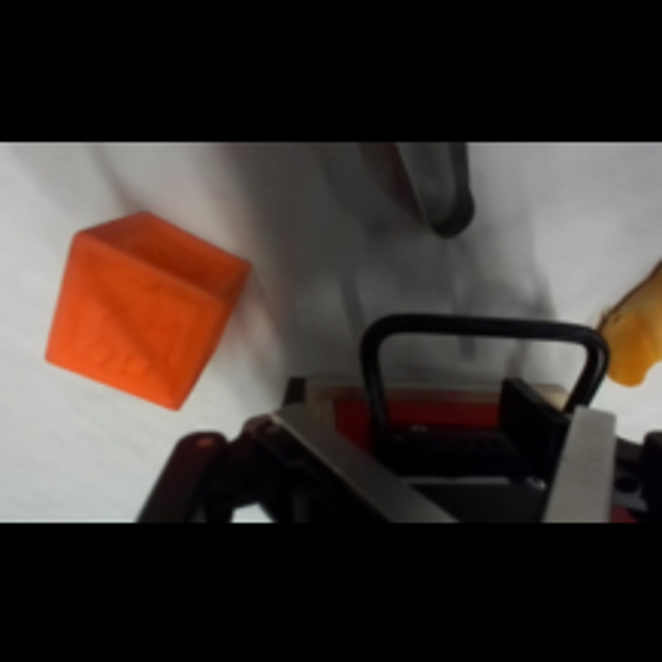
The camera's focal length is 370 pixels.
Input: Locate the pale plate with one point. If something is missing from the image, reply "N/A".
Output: N/A
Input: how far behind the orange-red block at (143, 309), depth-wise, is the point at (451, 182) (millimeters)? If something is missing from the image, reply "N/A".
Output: 29 mm.
